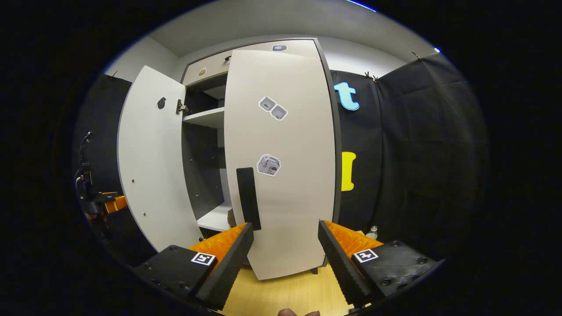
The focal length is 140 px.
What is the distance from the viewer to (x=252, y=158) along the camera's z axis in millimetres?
324

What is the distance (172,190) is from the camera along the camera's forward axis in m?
0.336

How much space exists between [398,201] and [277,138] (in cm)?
105.5

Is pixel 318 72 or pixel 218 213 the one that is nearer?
pixel 318 72

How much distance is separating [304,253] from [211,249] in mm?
399

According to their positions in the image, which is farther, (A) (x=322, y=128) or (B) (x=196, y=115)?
(B) (x=196, y=115)

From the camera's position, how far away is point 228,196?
2.299ft

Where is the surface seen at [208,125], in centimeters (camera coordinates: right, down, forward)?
(-32.9, -18.4, 54.9)

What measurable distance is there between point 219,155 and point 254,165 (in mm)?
443

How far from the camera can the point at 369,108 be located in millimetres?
925

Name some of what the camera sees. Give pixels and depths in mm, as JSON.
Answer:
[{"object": "small bottle", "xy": [372, 232], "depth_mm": 498}]

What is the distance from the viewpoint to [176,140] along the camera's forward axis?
1.192 feet

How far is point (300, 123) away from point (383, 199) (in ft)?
3.569

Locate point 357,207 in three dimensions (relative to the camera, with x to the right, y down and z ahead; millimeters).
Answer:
(623, 430, 991)

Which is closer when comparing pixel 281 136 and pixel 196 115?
pixel 281 136

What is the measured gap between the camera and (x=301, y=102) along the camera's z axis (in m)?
0.320

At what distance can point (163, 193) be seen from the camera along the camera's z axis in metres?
0.291

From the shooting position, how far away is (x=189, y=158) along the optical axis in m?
0.445
